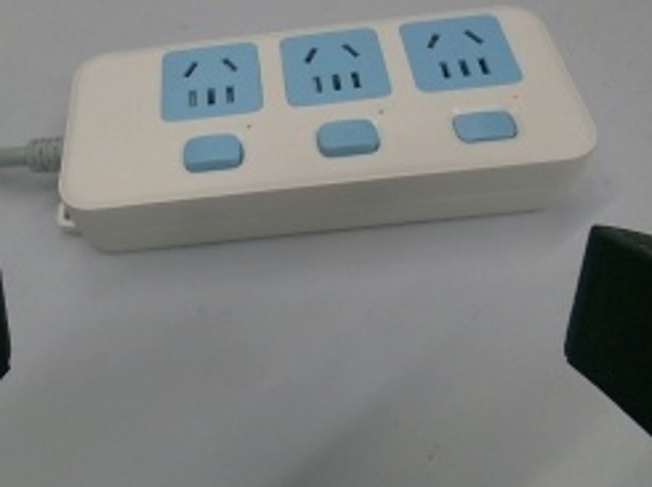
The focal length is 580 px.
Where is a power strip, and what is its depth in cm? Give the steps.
Location: (392, 121)
Opposite edges: (66, 158), (581, 101)
Size in the image = sqrt((581 - 66)^2 + (158 - 101)^2) = 518 px
Actual size: about 16.6 cm
Distance from the camera = focal length * actual size / size in the image = 580 * 16.6 / 518 = 18.6 cm
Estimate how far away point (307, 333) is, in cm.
17.9
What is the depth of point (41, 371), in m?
0.18
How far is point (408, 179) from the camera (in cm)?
17.4
